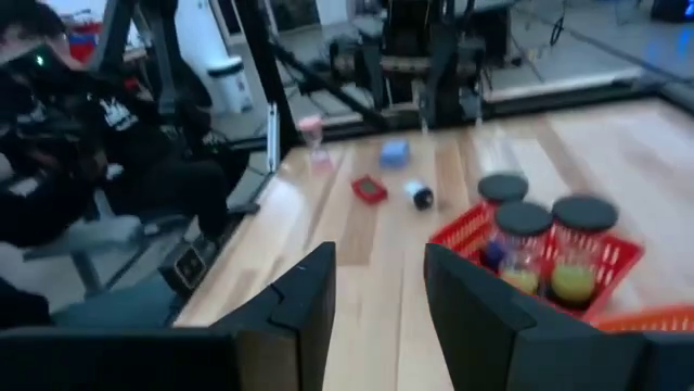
- Which way should the gripper drift, right or left, to steer clear of the orange basket at (670, 319)? Format: JSON
- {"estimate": "left"}
- Compared with the spot now at the image centre, does the red basket at (463, 235) slip out of the picture later or earlier when the camera turns right? Format: JSON
- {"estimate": "later"}
- For the part of the red basket at (463, 235) to be kept by the crop, which half of the frame should be trimmed off, right or left? Format: JSON
- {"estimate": "left"}
- Would cropping away the left half of this picture keep the part of the orange basket at (670, 319) in view? Format: JSON
- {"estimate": "yes"}
